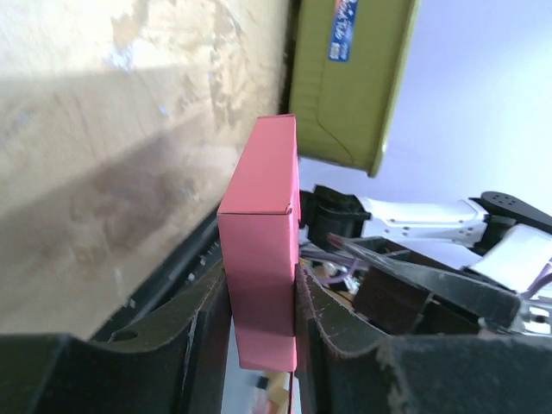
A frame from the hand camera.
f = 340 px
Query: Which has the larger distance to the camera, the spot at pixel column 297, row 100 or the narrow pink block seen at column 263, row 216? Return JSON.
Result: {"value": "spot at pixel column 297, row 100"}
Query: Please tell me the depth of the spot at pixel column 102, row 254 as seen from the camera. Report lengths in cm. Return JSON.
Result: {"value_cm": 18.2}
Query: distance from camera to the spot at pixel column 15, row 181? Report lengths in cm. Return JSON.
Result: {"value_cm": 12.6}
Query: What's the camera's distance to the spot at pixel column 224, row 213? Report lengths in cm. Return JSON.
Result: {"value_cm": 11.0}
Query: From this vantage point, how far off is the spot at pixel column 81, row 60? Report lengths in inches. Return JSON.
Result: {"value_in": 5.7}
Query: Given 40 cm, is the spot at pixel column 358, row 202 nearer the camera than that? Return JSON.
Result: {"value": false}
